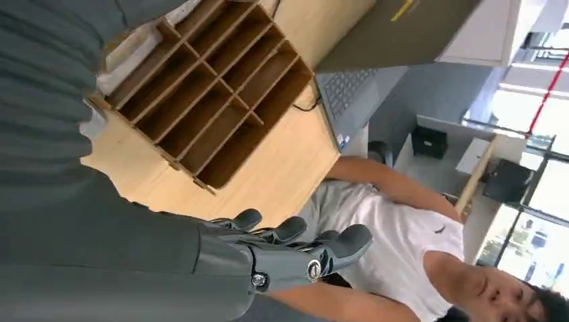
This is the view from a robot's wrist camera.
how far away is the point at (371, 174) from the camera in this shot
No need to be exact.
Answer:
37 in
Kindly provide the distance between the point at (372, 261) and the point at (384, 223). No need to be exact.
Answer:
5 in
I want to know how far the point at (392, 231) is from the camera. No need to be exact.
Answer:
33 in
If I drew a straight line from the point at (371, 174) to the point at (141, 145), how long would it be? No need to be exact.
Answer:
28 in
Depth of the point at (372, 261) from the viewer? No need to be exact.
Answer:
33 in
